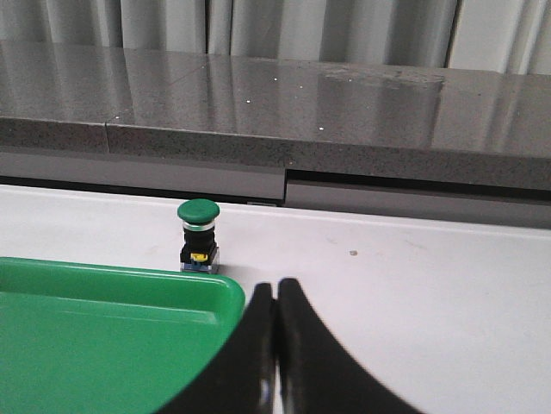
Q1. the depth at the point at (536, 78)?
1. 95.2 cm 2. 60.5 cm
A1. 1.

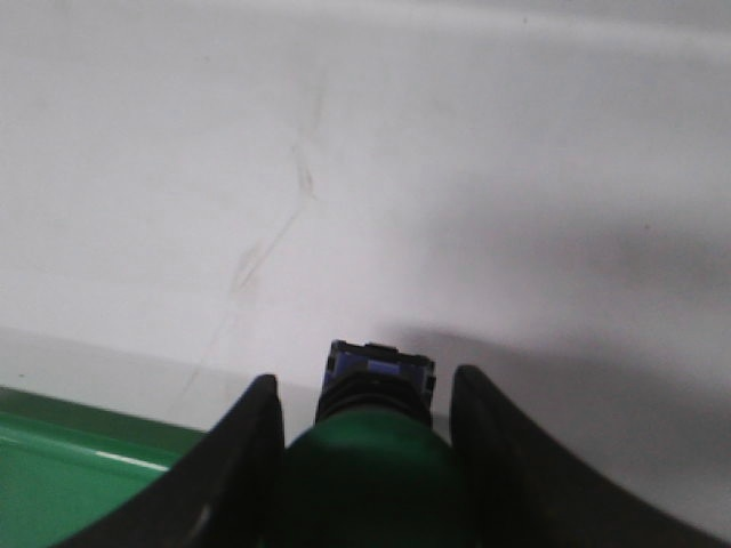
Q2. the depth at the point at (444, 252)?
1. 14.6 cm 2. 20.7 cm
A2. 2.

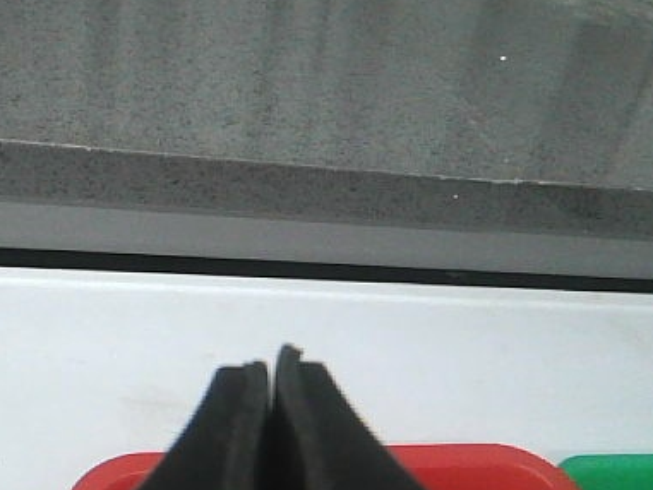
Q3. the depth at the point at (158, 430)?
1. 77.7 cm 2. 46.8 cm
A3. 2.

